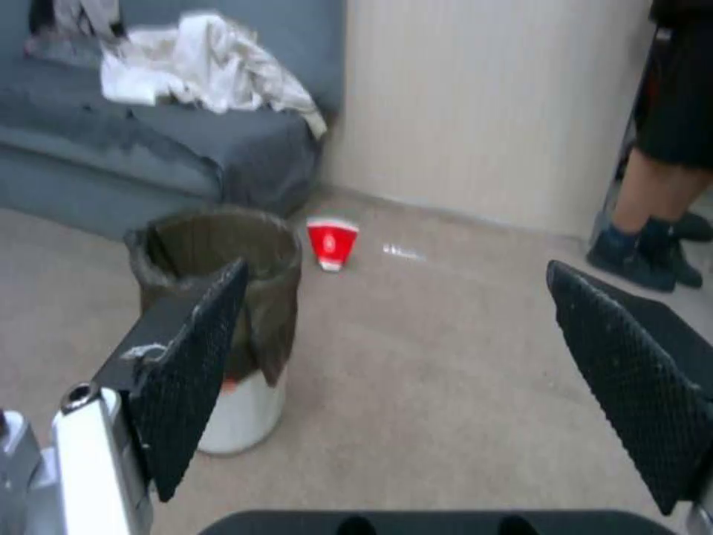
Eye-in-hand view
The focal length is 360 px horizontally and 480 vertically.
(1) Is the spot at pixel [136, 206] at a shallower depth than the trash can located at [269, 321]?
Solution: No
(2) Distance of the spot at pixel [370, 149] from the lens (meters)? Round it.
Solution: Approximately 1.57 m
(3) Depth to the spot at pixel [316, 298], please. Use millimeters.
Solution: Approximately 974 mm
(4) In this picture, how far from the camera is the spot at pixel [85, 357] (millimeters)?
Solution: Approximately 728 mm
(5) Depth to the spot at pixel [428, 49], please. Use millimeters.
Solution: Approximately 1391 mm
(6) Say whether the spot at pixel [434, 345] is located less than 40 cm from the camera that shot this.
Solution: No
